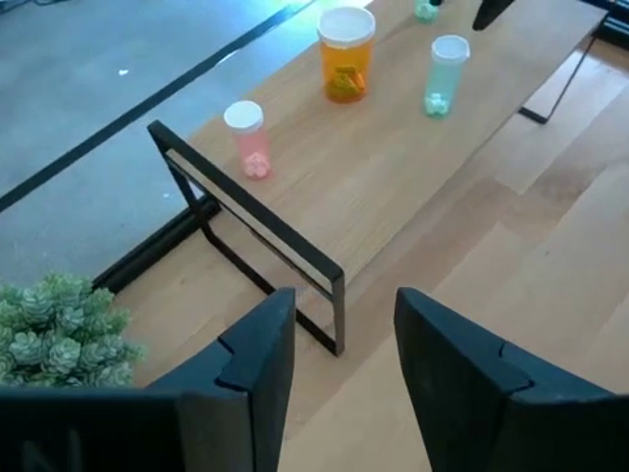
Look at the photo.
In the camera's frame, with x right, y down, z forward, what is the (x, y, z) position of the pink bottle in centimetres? (-4.1, -8.7, 29.2)
